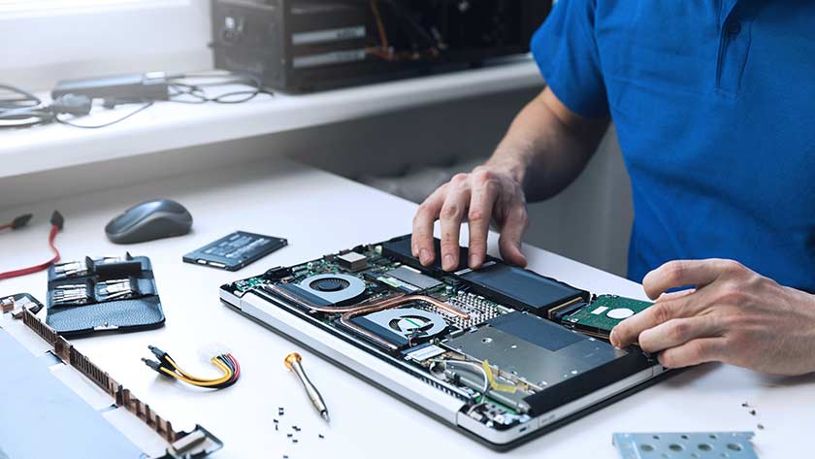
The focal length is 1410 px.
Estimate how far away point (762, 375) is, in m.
1.263
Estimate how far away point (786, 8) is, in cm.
152.7
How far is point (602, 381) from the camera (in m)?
1.207
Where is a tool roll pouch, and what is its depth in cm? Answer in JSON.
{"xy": [103, 296], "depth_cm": 140.1}
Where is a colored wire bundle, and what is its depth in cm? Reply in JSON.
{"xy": [192, 379], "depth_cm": 124.4}
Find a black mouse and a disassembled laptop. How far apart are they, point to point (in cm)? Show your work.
Black mouse: at (149, 222), depth ≈ 156.9 cm
Disassembled laptop: at (454, 336), depth ≈ 126.2 cm
Offset in the image plane ≈ 34.4 cm
Depth offset = 156.9 - 126.2 = 30.7 cm
Straight-line distance = √(offset in the image plane² + depth offset²) = √(34.4² + 30.7²) = 46.1 cm
